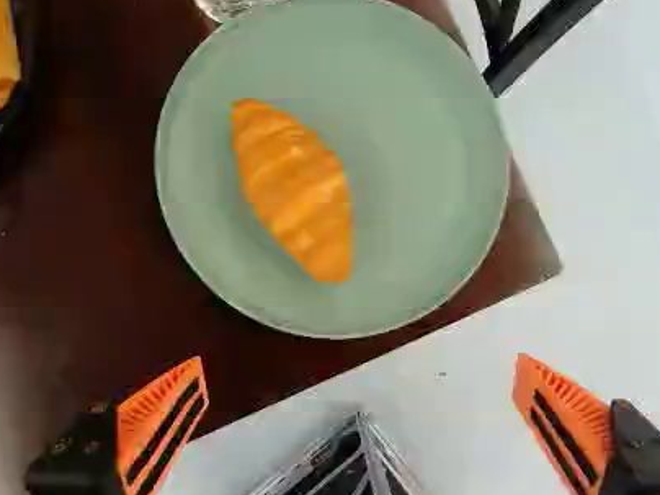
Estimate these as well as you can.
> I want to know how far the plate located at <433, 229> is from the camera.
Somewhere near 11.4 inches.
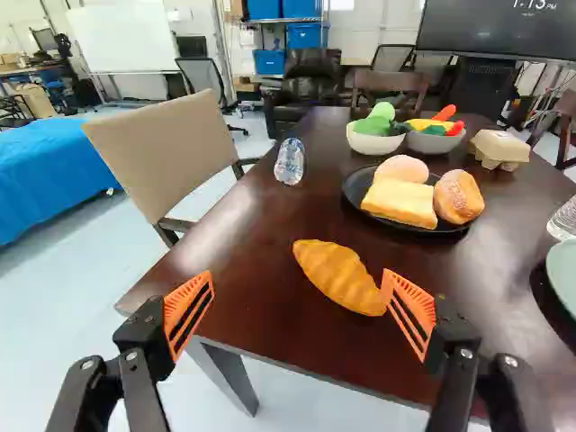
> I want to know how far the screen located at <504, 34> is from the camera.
Somewhere near 82.9 inches.
